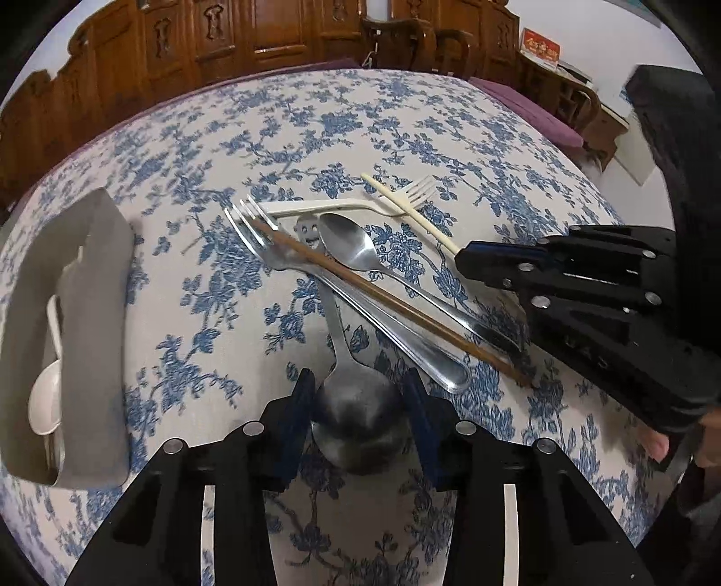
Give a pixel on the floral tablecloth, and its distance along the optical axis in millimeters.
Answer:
(225,149), 231 millimeters

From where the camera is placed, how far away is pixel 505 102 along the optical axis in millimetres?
631

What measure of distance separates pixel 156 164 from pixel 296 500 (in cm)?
34.9

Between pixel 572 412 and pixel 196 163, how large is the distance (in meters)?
0.382

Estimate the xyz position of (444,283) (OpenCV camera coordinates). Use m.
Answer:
(0.052, -0.014, 0.166)

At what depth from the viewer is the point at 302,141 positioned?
236 mm

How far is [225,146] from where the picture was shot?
0.234 metres

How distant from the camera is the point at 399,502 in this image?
10.6 centimetres

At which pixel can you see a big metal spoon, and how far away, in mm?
(356,415), 109 mm

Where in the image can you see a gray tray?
[97,316]

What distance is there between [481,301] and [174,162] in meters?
0.328

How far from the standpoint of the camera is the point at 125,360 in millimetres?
126

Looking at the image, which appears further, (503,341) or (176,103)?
(176,103)

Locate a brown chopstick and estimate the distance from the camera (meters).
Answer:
(387,298), 0.153 meters

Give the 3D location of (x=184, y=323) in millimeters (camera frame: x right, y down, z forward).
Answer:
(-105, 10, 142)

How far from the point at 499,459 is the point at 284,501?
0.098 metres

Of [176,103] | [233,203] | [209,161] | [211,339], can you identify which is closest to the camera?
[211,339]

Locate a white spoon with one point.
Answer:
(45, 401)

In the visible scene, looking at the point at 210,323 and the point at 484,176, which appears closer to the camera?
the point at 210,323

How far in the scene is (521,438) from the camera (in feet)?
0.401

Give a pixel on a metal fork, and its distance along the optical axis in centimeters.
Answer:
(281, 258), 16.4 centimeters

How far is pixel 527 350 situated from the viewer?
0.483 ft

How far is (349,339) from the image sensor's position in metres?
0.145
